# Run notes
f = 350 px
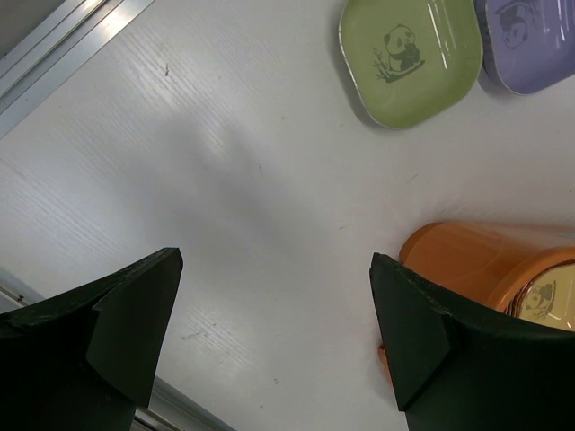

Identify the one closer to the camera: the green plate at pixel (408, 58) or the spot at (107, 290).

The spot at (107, 290)

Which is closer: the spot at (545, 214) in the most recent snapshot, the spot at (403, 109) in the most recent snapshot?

The spot at (403, 109) in the most recent snapshot

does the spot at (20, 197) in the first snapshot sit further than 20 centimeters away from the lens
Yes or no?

Yes

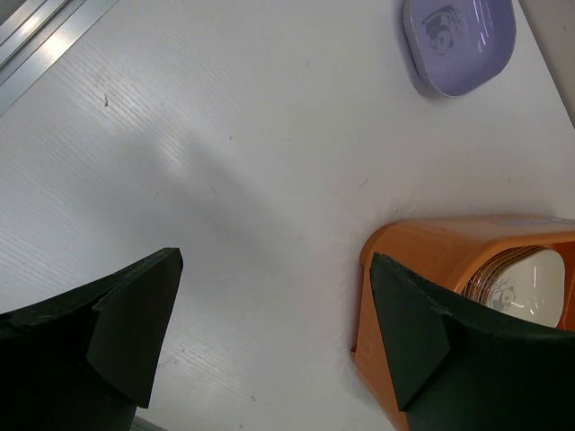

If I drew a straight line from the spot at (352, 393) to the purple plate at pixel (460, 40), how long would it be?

About 48.8 centimeters

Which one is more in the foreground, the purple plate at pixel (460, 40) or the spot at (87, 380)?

The spot at (87, 380)

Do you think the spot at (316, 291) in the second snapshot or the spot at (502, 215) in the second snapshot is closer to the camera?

The spot at (316, 291) in the second snapshot

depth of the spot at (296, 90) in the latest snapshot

About 37.3 centimeters

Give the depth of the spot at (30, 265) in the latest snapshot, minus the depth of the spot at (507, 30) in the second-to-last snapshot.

-7.0 centimeters

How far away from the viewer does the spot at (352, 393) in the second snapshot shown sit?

About 49.9 centimeters

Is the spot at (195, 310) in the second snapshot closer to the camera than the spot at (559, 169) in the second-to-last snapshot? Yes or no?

Yes

